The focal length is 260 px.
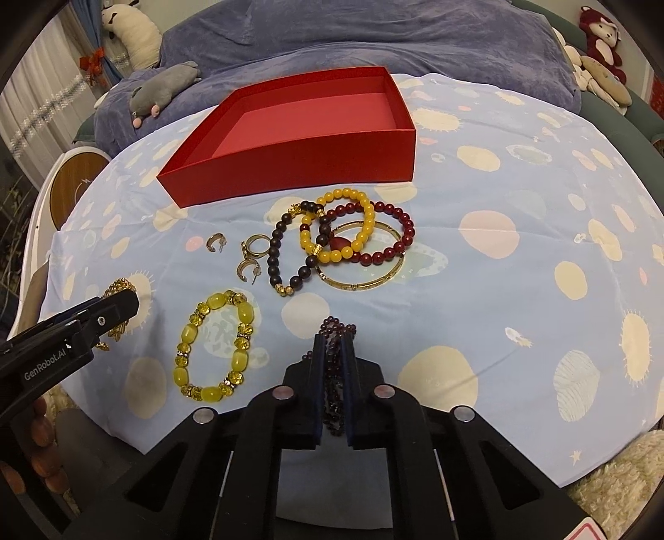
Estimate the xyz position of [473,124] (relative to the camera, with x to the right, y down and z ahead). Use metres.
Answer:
(0.176, -0.196, 0.246)

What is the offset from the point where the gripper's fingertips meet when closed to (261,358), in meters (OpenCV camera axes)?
(-0.045, 0.011, 0.016)

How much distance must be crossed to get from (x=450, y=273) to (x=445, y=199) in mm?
69

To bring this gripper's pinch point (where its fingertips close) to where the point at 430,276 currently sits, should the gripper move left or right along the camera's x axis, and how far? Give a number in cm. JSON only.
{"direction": "right", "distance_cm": 6.0}

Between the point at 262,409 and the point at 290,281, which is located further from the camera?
the point at 290,281

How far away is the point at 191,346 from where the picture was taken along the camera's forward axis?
0.513 ft

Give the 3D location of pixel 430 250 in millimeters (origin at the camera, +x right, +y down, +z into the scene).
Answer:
(65, -20, 163)

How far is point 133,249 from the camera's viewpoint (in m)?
0.222

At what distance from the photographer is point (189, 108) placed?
2.449 feet

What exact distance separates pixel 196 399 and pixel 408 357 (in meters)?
0.132

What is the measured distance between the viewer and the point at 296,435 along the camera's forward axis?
6.4cm

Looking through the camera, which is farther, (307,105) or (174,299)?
(307,105)

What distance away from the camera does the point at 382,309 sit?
149mm

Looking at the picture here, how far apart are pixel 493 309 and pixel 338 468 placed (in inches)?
5.02

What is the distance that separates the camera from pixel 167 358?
153mm

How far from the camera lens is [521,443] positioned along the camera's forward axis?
0.092m

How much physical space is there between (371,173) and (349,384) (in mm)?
168

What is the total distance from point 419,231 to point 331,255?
0.215ft

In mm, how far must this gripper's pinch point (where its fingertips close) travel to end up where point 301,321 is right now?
34

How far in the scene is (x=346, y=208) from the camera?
190 millimetres

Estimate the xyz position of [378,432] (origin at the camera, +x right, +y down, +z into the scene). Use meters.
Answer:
(0.013, 0.045, 0.065)

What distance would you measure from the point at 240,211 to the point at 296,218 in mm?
55

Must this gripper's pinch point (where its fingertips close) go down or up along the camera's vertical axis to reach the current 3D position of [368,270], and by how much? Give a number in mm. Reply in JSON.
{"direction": "up", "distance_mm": 43}

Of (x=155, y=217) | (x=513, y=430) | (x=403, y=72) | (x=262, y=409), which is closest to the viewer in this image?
(x=262, y=409)

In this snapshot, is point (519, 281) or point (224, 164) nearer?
point (519, 281)

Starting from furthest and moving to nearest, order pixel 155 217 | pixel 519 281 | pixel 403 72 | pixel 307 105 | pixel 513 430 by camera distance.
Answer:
pixel 403 72 → pixel 307 105 → pixel 155 217 → pixel 519 281 → pixel 513 430

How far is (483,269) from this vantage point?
0.491 feet
